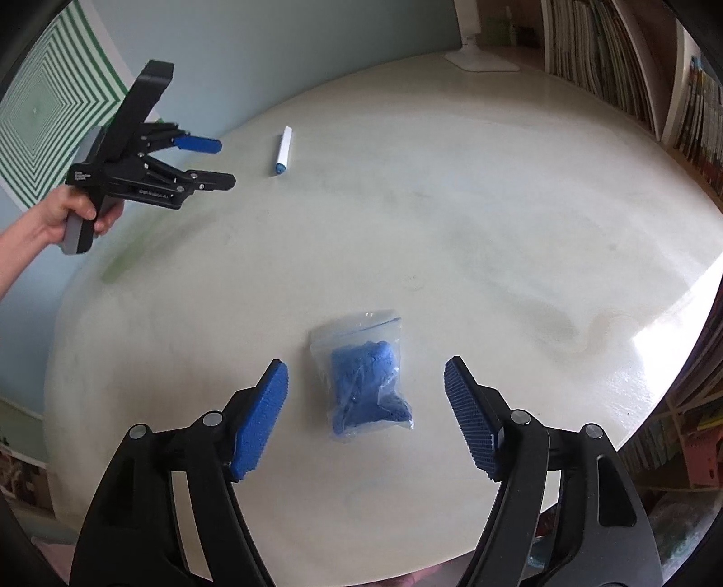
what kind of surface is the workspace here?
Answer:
It's a pale, smooth tabletop with a curved edge.
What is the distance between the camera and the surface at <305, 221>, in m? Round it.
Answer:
0.24 metres
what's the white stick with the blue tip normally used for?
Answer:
Writing or drawing
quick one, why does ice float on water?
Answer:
Ice floats because it is less dense than liquid water.
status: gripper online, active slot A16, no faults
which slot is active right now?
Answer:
The active slot is A16.
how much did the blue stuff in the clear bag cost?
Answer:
Can't tell the price from a photo.
